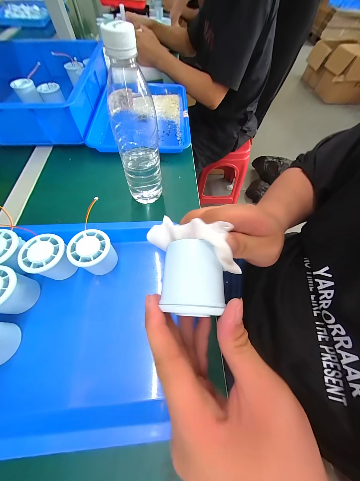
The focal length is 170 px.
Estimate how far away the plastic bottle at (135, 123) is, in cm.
25.9
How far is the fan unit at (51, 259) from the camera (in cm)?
25.3
